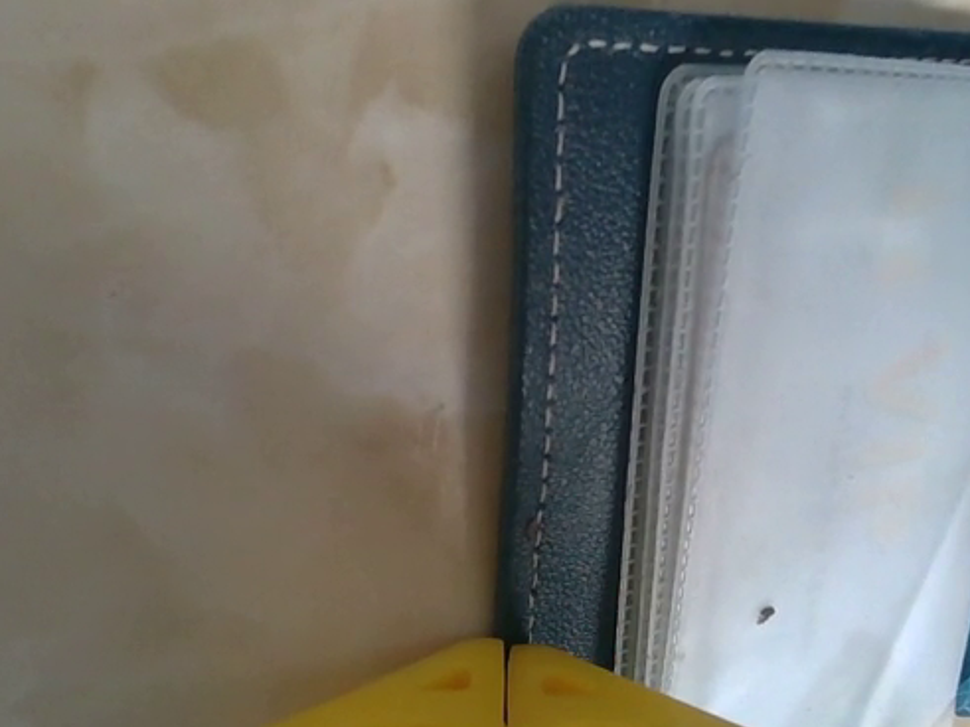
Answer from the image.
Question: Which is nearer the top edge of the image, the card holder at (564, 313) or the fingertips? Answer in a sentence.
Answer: The card holder at (564, 313) is closer to the top edge than the fingertips.

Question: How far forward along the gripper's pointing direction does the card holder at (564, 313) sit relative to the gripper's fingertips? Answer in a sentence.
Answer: Counting only the direction the gripper points, the card holder at (564, 313) is ahead of the jaw tips by 0.2 inches.

